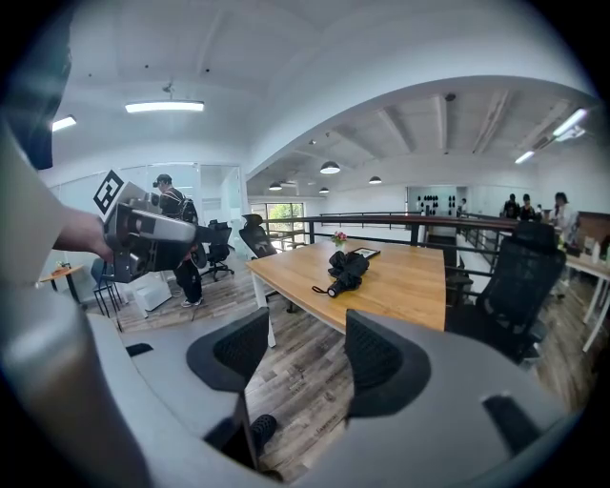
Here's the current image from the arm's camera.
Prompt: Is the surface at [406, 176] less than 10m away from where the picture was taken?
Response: Yes

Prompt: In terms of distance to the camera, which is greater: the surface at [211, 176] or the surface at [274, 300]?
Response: The surface at [211, 176]

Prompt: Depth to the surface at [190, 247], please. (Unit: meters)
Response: 0.15m

